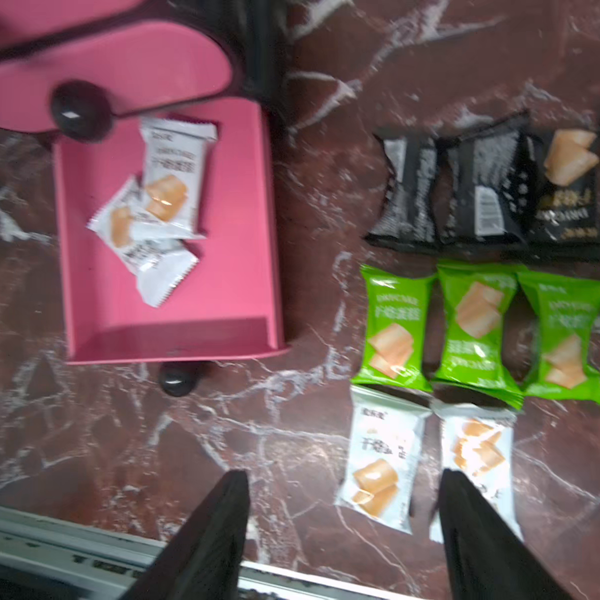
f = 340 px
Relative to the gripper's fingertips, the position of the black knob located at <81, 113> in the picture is higher.
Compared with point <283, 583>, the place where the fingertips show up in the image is higher.
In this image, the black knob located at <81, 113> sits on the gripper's left.
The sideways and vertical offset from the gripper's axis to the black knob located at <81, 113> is 144 mm to the left and 89 mm up.
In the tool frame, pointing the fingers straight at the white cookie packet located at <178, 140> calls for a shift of 123 mm to the left and 72 mm up.
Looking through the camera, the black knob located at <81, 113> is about 184 mm away.
